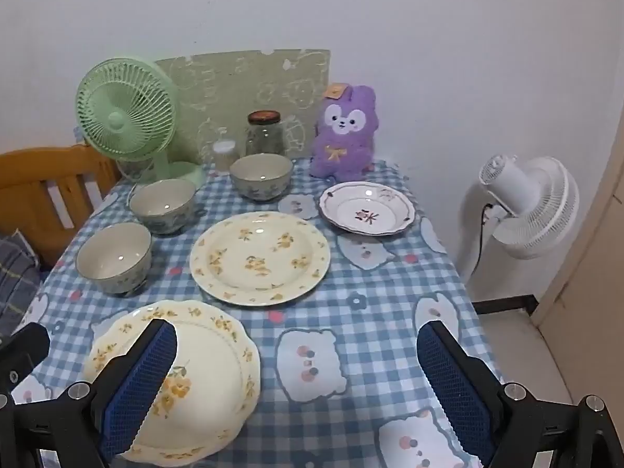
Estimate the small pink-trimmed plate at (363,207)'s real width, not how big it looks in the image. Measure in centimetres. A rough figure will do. Around 18 cm, I'd say.
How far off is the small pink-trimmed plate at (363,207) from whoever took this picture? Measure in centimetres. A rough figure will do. Roughly 61 cm.
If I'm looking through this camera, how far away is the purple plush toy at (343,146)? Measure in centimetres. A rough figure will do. Around 66 cm.
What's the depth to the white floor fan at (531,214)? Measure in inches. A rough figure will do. It's roughly 25 in from the lens.
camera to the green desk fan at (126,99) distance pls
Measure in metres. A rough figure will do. Maybe 0.46 m.
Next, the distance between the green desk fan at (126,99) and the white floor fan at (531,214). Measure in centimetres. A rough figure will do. Best guess: 91 cm.
